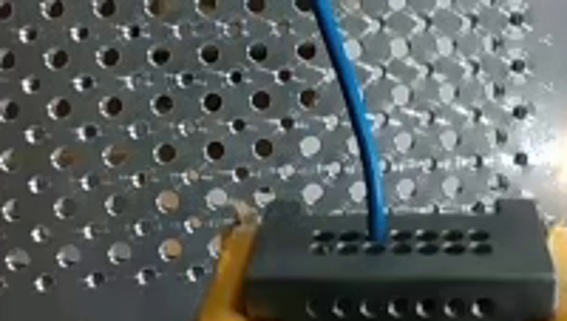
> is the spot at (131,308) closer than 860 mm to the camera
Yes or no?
Yes
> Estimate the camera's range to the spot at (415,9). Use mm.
Approximately 353 mm.
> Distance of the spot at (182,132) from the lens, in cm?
Its depth is about 35.9 cm.
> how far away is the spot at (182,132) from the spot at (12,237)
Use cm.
8.0 cm
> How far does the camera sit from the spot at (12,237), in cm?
36.3 cm.
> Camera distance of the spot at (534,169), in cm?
Its depth is about 35.8 cm.
